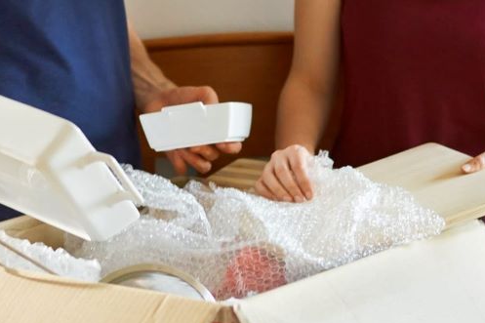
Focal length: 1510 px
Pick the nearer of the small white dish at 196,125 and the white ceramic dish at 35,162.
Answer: white ceramic dish
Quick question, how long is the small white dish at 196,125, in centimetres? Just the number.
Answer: 11.5
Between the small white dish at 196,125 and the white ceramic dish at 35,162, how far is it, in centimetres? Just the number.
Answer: 26.9
